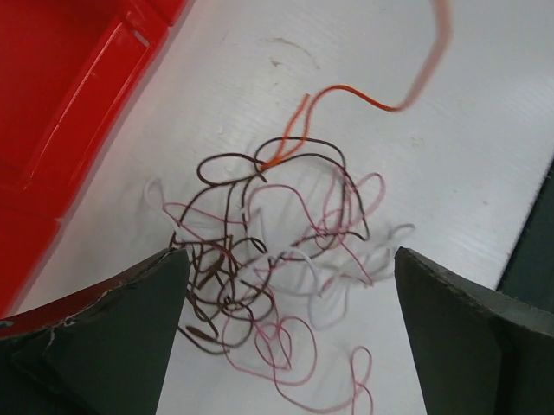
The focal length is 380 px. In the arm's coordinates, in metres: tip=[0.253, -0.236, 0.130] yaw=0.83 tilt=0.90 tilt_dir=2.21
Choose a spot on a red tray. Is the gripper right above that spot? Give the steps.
Red tray: at (35, 64)
Spot straight below the gripper: (256, 239)
Offset right in the image ≈ -0.129 m
Offset up in the image ≈ 0.102 m
Image right, in the arm's axes = (cos(yaw), sin(yaw)) = (cos(0.83), sin(0.83)) = (0.675, 0.738)
Image up, in the arm's axes = (-sin(yaw), cos(yaw)) = (-0.738, 0.675)
Move = offset right × image right + offset up × image up = -0.129 × (0.675, 0.738) + 0.102 × (-0.738, 0.675) = (-0.162, -0.026) m
New position = tip + move = (0.253, -0.236) + (-0.162, -0.026) = (0.091, -0.262) m
Distance to move = √((-0.162)² + (-0.026)²) = 0.164 m
Lined up (within 0.02 m)? 0.164 ≥ 0.02, so no
